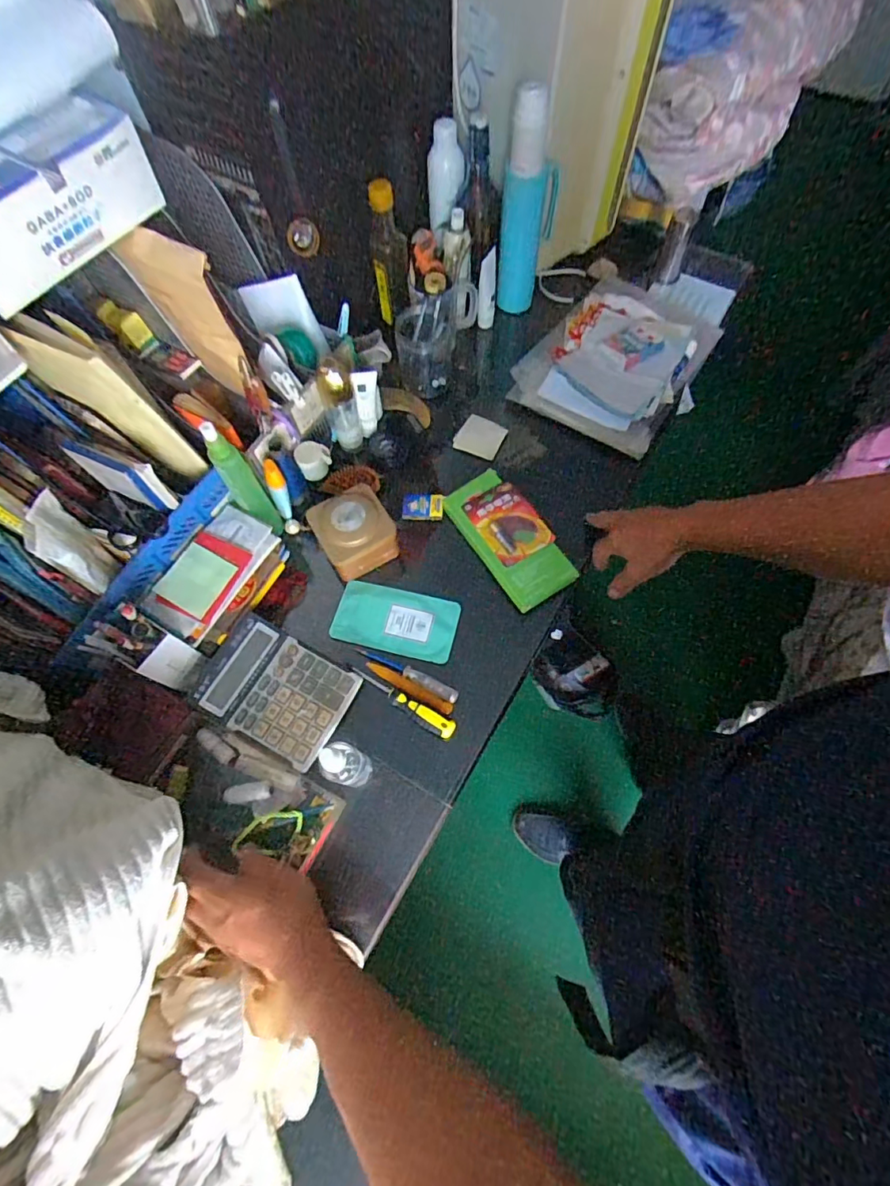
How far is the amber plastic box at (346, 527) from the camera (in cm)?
69.6
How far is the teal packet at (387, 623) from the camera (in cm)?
68.2
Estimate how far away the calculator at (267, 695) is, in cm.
62.4
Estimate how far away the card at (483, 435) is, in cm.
80.3
